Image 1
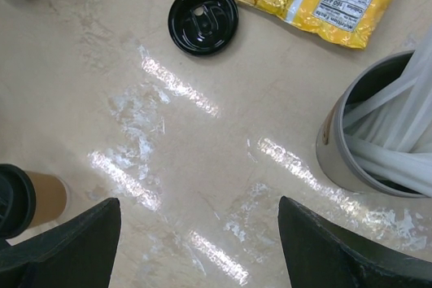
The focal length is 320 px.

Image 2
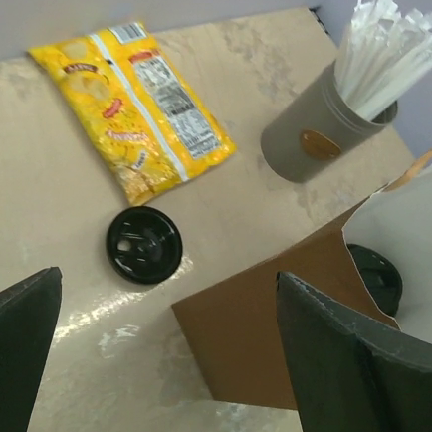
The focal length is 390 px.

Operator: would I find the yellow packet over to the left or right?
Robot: left
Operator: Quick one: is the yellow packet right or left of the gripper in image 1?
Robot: right
